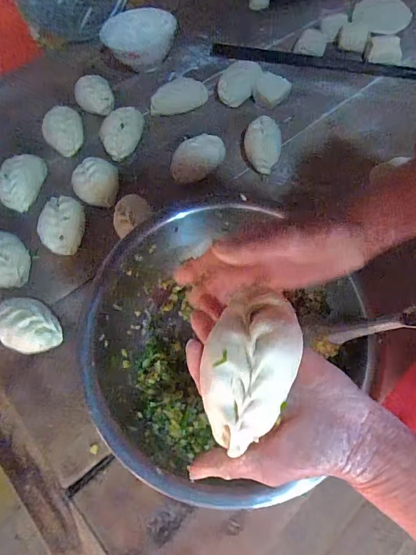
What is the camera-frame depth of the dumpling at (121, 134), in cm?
68.0
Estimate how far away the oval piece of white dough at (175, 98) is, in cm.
71.7
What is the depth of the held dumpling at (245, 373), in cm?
25.1
